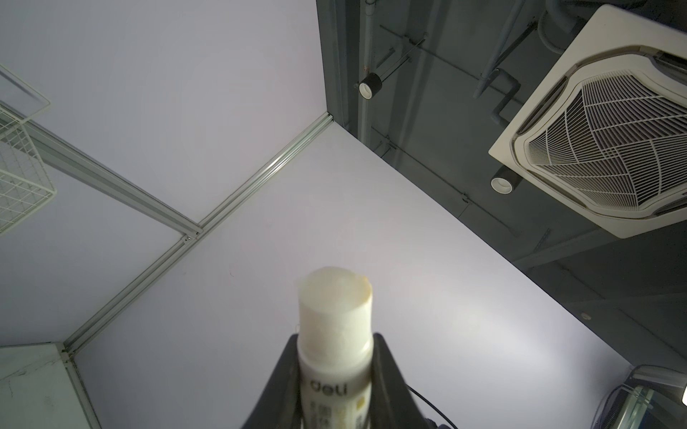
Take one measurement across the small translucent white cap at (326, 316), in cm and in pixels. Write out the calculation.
Actual size ≈ 2.1 cm
Opposite edges: (299, 317), (370, 315)
Apparent size = √((370 − 299)² + (317 − 315)²) = 71 px
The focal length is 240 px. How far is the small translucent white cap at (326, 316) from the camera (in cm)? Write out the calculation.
Distance = focal length × actual size ÷ apparent size = 240 × 2.1 ÷ 71 = 7.1 cm
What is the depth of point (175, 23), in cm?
39.2
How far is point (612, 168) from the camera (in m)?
1.328
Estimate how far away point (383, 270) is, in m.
0.666
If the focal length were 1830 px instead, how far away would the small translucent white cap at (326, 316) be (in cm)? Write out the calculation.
Distance = focal length × actual size ÷ apparent size = 1830 × 2.1 ÷ 71 = 54.1 cm
